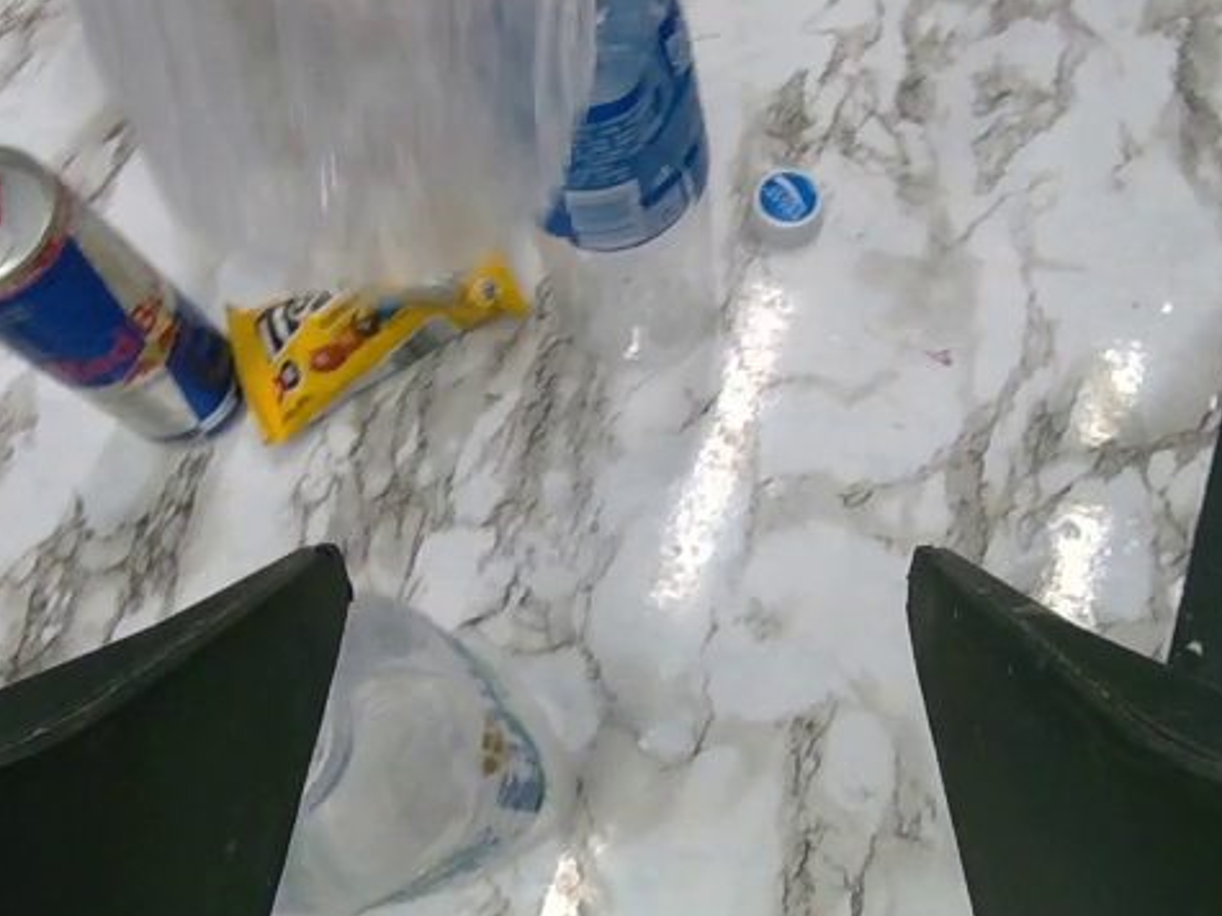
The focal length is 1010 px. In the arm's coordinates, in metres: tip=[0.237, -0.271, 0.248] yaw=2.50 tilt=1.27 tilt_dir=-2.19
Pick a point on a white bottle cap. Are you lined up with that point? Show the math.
White bottle cap: pixel (788, 212)
Going straight down, the gripper lands at: (702, 744)
Error right in the picture ≈ 0.041 m
Error up in the picture ≈ 0.209 m
Picture right, in the arm's axes = (cos(yaw), sin(yaw)) = (cos(2.50), sin(2.50)) = (-0.801, 0.598)
Picture up, in the arm's axes = (-sin(yaw), cos(yaw)) = (-0.598, -0.801)
Move = error right × picture right + error up × picture up = 0.041 × (-0.801, 0.598) + 0.209 × (-0.598, -0.801) = (-0.158, -0.143) m
Target = tip + move = (0.237, -0.271) + (-0.158, -0.143) = (0.079, -0.414) m
Distance to move = √((-0.158)² + (-0.143)²) = 0.213 m
Lined up (within 0.02 m)? 0.213 ≥ 0.02, so no
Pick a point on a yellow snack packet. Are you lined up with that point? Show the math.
Yellow snack packet: pixel (307, 348)
Going straight down, the gripper lands at: (702, 744)
Error right in the picture ≈ -0.150 m
Error up in the picture ≈ 0.147 m
Picture right, in the arm's axes = (cos(yaw), sin(yaw)) = (cos(2.50), sin(2.50)) = (-0.801, 0.598)
Picture up, in the arm's axes = (-sin(yaw), cos(yaw)) = (-0.598, -0.801)
Move = error right × picture right + error up × picture up = -0.150 × (-0.801, 0.598) + 0.147 × (-0.598, -0.801) = (0.032, -0.207) m
Target = tip + move = (0.237, -0.271) + (0.032, -0.207) = (0.269, -0.478) m
Distance to move = √(0.032² + (-0.207)²) = 0.209 m
Lined up (within 0.02 m)? 0.209 ≥ 0.02, so no
